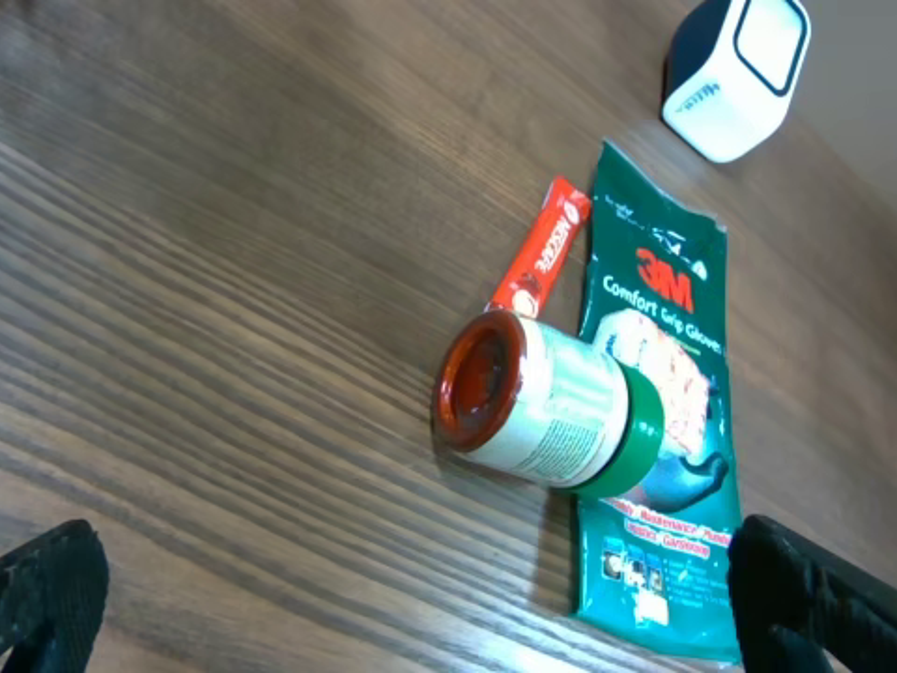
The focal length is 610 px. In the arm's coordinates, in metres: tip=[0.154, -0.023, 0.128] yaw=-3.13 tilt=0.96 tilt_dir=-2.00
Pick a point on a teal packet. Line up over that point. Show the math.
Teal packet: at (656, 531)
Where the gripper would land: (199, 562)
Error right in the picture ≈ 0.230 m
Error up in the picture ≈ 0.019 m
Picture right, in the arm's axes = (cos(yaw), sin(yaw)) = (cos(-3.13), sin(-3.13)) = (-1.000, -0.012)
Picture up, in the arm's axes = (-sin(yaw), cos(yaw)) = (0.012, -1.000)
Move = error right × picture right + error up × picture up = 0.230 × (-1.000, -0.012) + 0.019 × (0.012, -1.000) = (-0.230, -0.022) m
Goal = tip + move = (0.154, -0.023) + (-0.230, -0.022) = (-0.076, -0.045) m
Distance to move = √((-0.230)² + (-0.022)²) = 0.231 m
Already lined up (within 0.02 m)? 0.231 ≥ 0.02, so no
